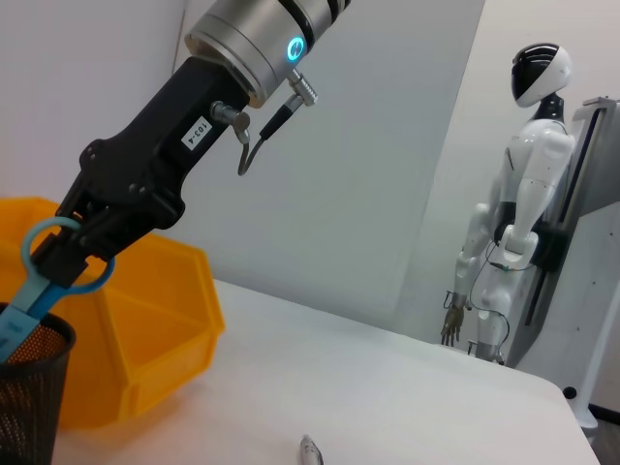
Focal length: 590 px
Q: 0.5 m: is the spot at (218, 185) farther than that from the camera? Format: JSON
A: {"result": true}
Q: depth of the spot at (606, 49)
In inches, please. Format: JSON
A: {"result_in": 92.5}
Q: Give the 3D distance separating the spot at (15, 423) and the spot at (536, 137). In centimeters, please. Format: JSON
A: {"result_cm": 180.1}
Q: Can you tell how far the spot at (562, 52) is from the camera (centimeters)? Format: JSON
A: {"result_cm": 191.2}
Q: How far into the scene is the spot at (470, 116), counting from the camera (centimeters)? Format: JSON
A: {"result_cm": 249.9}
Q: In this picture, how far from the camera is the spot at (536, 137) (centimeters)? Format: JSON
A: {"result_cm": 183.0}
